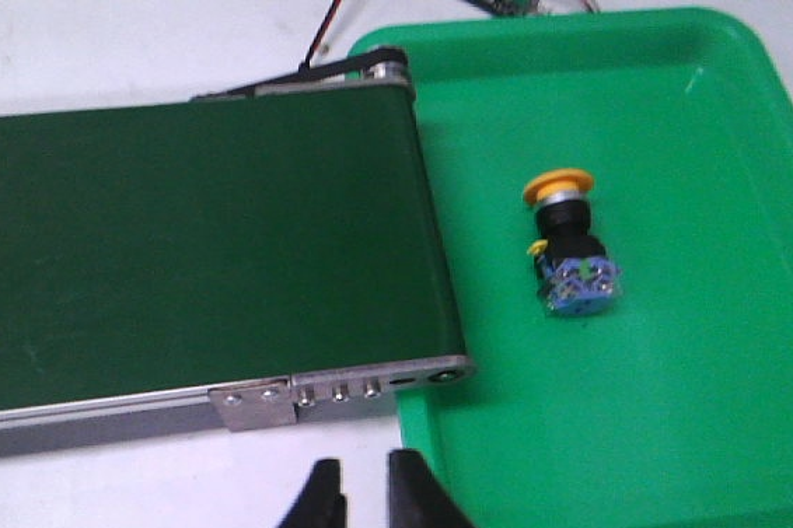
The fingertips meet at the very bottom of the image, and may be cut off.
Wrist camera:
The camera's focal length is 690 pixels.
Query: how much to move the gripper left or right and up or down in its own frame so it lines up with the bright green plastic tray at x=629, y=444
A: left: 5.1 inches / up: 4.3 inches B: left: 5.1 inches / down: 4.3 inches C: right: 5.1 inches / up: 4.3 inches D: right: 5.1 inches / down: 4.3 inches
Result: D: right: 5.1 inches / down: 4.3 inches
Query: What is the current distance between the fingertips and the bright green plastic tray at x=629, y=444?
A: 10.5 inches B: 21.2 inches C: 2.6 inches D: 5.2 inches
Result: A: 10.5 inches
